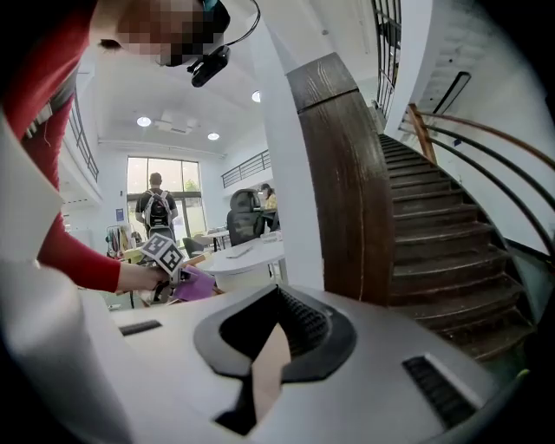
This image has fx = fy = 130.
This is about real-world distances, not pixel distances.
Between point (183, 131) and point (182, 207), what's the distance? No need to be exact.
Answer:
297cm
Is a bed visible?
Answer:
no
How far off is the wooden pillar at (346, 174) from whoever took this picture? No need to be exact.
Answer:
22cm
